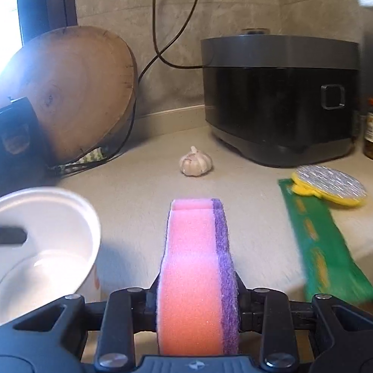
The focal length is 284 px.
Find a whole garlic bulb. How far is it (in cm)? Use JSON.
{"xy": [196, 161], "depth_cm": 44.8}
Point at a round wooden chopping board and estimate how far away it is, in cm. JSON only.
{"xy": [80, 86], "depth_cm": 52.2}
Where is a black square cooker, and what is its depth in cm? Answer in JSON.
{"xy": [281, 98], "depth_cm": 39.5}
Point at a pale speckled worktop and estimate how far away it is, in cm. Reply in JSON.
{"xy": [134, 181], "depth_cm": 47.7}
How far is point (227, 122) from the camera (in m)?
0.501
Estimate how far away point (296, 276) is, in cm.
24.4
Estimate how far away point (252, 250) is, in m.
0.285
